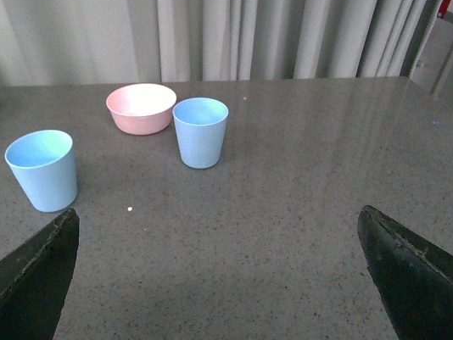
Operator: I'm curious how long the cup at (47, 175) is. Round it. Tell me briefly.
Robot: Roughly 10 centimeters.
Operator: Width across the cup at (47, 175), please. Round it. Tell me briefly.
Robot: 7 centimeters
Operator: What's the z-distance of the cup at (47, 175) from the camera? Round it. Tell me briefly.
Robot: The camera is 38 centimeters from the cup at (47, 175).
